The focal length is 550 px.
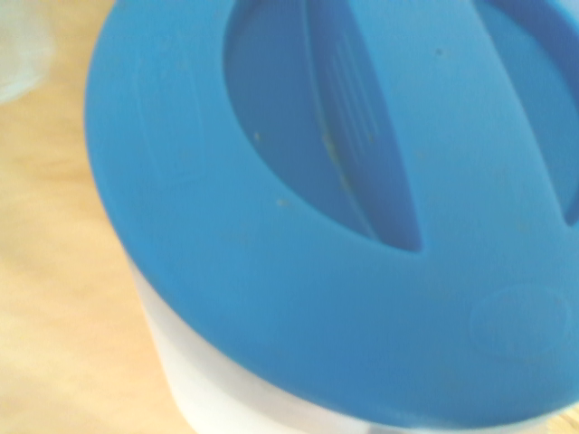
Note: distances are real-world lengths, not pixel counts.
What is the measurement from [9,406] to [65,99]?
8.13 inches

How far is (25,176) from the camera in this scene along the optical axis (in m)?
0.371

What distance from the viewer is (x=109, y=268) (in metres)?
0.380

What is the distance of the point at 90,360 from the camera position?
37.3 cm

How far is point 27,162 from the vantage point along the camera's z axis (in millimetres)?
372

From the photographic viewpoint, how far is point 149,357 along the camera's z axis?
38.2 centimetres

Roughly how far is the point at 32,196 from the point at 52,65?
0.091 meters

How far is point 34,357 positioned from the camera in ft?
1.200

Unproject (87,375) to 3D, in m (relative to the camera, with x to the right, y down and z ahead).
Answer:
(-0.137, 0.110, 0.373)

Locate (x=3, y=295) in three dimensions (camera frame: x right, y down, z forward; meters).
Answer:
(-0.189, 0.055, 0.363)

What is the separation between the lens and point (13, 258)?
366mm

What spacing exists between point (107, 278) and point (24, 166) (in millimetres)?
93

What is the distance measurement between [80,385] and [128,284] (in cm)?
7.3

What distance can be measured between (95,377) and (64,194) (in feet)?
0.412

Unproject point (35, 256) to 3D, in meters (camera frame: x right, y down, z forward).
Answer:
(-0.170, 0.029, 0.370)

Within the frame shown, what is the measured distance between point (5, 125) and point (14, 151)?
0.018m

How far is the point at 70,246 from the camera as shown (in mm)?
375

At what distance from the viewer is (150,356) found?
15.05 inches
